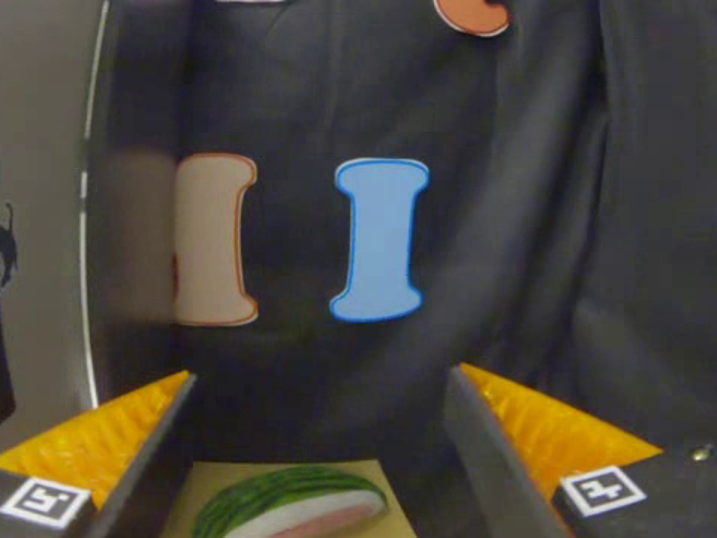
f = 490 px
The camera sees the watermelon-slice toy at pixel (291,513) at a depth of 55.9 centimetres.
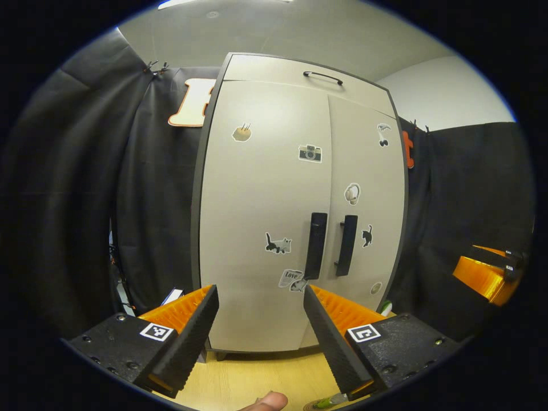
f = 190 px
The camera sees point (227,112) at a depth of 32.1 centimetres.
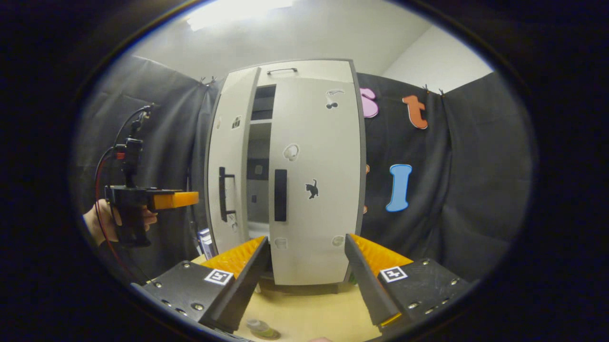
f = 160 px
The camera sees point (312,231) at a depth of 39.9 centimetres.
